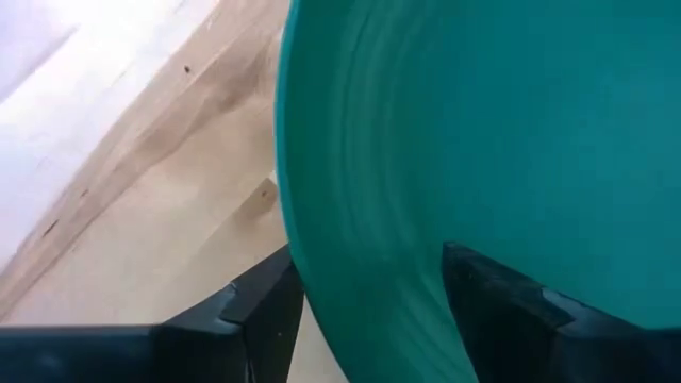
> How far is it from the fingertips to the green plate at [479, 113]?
Around 62 mm.
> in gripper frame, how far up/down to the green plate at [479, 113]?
Up by 41 mm.
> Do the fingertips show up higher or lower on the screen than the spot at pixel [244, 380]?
Higher.
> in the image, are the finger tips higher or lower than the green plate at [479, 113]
Lower.
